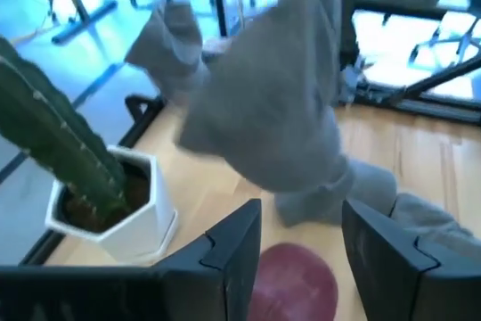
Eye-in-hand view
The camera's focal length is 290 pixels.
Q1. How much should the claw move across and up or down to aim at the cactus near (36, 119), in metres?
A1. Approximately 0.216 m to the left and 0.008 m up.

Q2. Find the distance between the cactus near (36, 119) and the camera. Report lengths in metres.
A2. Somewhere near 0.243 m.

